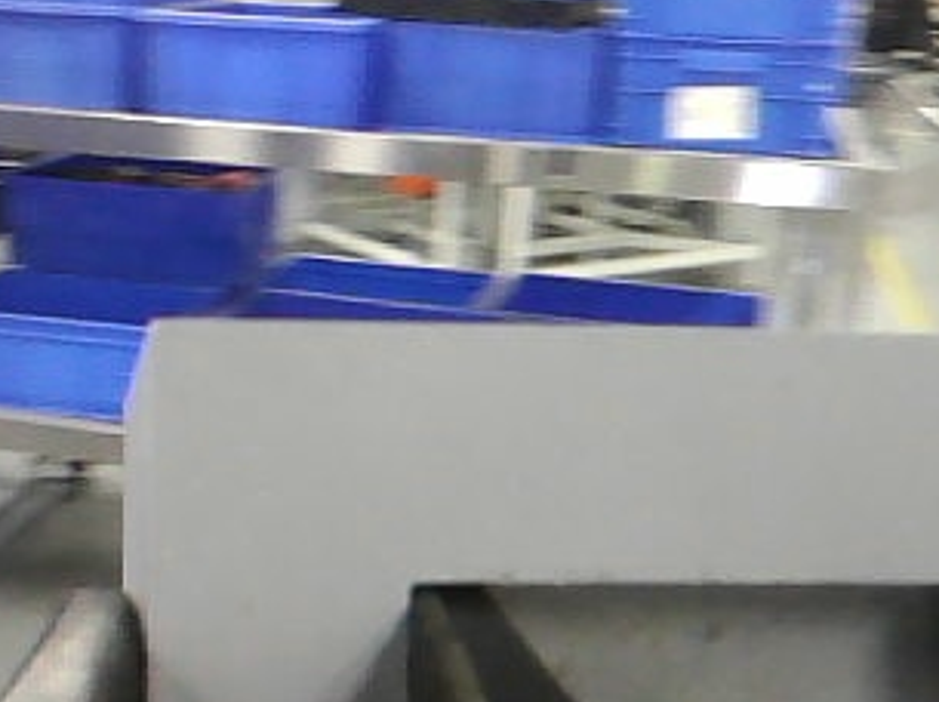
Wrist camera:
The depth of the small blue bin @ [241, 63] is 224.6 cm.
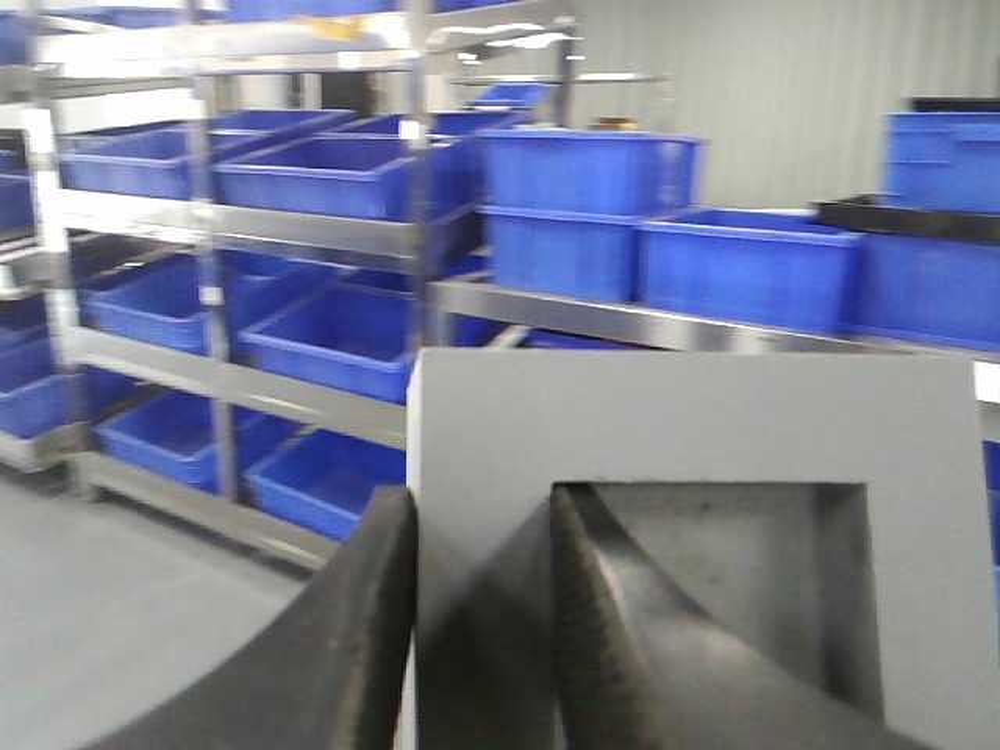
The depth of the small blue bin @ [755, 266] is 131.8 cm.
